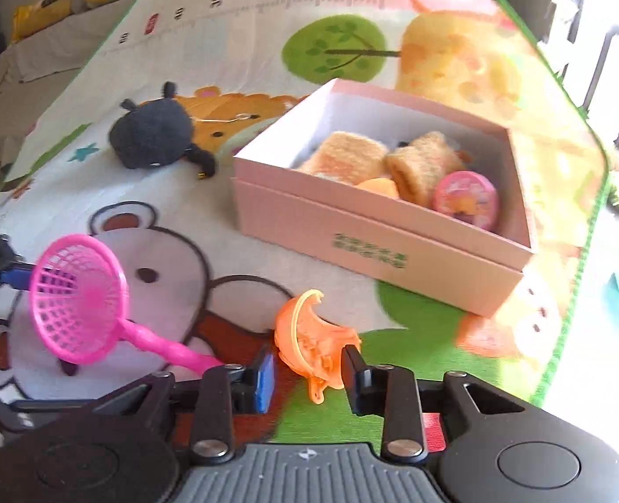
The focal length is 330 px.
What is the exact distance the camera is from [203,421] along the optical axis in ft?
0.21

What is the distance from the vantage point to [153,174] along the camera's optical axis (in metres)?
0.31

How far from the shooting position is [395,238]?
0.646ft

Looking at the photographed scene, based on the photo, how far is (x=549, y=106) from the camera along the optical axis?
0.35 m

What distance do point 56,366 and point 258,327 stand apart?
151mm

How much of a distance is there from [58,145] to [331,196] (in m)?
0.60

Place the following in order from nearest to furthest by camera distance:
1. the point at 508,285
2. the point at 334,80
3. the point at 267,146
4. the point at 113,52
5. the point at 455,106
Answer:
the point at 508,285
the point at 267,146
the point at 334,80
the point at 455,106
the point at 113,52

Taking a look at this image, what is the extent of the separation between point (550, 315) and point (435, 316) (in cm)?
11.1

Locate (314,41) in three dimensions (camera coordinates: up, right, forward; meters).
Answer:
(0.335, 0.009, 0.450)

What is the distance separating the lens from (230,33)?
0.49 metres

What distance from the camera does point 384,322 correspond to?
0.684 feet

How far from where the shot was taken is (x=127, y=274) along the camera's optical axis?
8.91 inches

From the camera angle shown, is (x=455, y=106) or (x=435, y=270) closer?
(x=435, y=270)

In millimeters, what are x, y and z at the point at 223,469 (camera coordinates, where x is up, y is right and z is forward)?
(-39, -16, 48)

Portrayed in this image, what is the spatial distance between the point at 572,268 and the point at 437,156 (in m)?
0.17

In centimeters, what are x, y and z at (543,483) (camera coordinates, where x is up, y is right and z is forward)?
(-4.0, 4.2, 3.6)

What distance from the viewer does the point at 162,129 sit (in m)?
0.29

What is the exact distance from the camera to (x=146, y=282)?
0.22 meters

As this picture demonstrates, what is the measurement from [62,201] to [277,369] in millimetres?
293

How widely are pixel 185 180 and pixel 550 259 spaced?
1.189ft

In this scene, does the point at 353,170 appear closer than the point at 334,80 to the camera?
Yes

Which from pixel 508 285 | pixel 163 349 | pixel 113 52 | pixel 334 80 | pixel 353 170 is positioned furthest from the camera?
pixel 113 52
